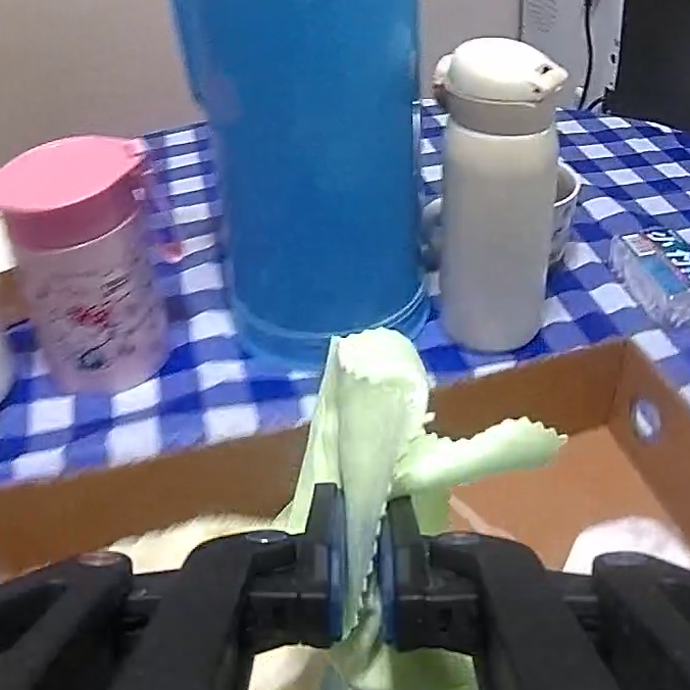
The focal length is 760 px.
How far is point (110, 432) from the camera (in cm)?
42.1
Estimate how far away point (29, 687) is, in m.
0.061
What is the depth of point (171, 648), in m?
0.072
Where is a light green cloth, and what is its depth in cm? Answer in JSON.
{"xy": [373, 445], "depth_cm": 13.8}
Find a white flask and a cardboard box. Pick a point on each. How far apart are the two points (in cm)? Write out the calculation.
White flask: at (497, 86), depth ≈ 37.8 cm
Cardboard box: at (639, 454), depth ≈ 38.4 cm
Offset in the image plane ≈ 20.8 cm
Depth offset = 38.4 - 37.8 = 0.6 cm
Straight-line distance = √(offset in the image plane² + depth offset²) = √(20.8² + 0.6²) = 20.8 cm
